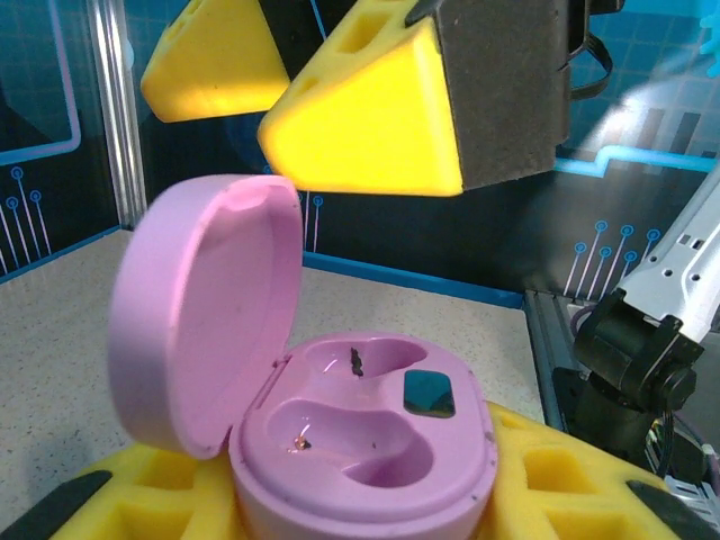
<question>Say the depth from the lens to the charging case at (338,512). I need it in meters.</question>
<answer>0.050 m.</answer>
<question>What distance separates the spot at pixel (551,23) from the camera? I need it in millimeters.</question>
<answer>84 mm.</answer>
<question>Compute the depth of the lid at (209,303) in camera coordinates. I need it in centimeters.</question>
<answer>6.9 cm.</answer>
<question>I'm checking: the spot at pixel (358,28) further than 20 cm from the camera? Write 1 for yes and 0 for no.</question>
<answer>0</answer>
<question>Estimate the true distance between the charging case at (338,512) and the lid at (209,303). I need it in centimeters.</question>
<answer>3.6 cm.</answer>
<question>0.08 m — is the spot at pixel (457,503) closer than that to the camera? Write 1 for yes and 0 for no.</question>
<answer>1</answer>
